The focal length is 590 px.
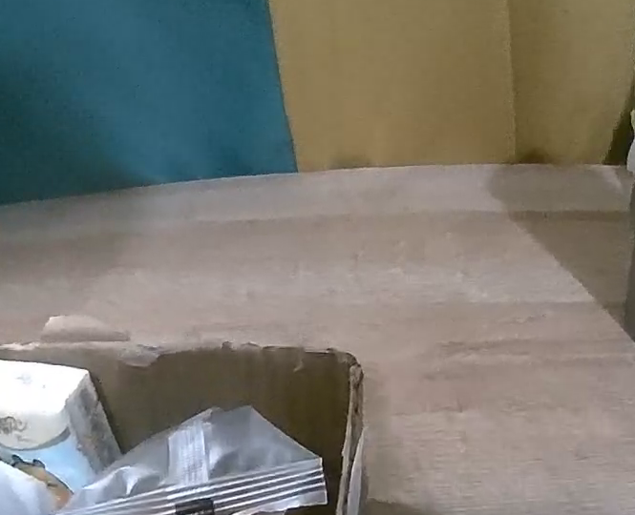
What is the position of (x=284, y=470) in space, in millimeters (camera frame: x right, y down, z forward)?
(-8, 50, 132)

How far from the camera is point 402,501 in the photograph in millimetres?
204

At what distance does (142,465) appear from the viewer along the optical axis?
0.140 metres

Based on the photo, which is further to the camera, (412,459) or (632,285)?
(632,285)

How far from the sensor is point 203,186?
45.6 centimetres

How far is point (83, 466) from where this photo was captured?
17.7 cm

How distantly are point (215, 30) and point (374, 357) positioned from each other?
256 mm

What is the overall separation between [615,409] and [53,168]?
1.469ft

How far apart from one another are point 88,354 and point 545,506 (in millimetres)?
173

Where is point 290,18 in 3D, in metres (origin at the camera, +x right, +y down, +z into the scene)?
(-0.016, -0.163, 0.374)

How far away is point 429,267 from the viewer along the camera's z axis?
0.327 m

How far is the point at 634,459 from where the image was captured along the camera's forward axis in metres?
0.203

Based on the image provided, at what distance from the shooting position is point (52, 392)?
17.3 centimetres

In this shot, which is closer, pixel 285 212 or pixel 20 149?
pixel 285 212

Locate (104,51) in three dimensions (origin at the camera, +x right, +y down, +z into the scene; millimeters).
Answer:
(-152, -158, 397)

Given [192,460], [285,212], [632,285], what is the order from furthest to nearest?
[285,212] → [632,285] → [192,460]

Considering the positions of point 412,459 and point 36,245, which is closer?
point 412,459

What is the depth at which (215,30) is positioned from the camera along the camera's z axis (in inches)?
15.26

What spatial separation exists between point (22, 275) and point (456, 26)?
0.340m

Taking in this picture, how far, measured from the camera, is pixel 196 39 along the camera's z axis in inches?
15.45

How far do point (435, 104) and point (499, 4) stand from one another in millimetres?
89

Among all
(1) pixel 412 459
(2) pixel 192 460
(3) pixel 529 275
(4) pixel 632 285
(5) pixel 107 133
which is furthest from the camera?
(5) pixel 107 133

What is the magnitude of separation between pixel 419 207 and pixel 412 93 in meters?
0.083
